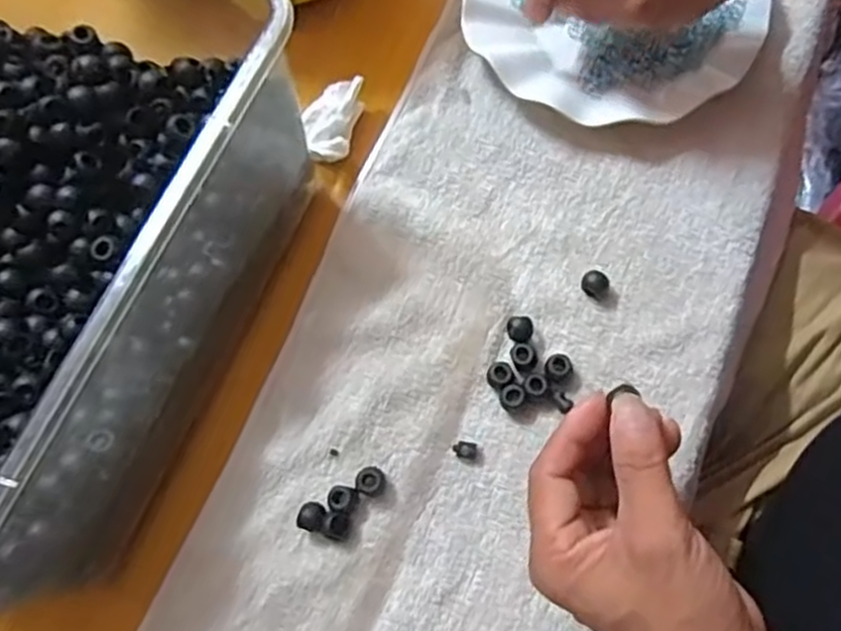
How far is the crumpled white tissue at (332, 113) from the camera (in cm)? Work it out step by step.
Edge pixels: (357, 75), (331, 163)
Real span ≈ 5.5 cm
Span in pixels = √((357 - 331)² + (163 - 75)²) = 92 px
Focal length ≈ 750 px
Distance = focal length · real span / span in pixels = 750 · 5.5 / 92 = 44.8 cm
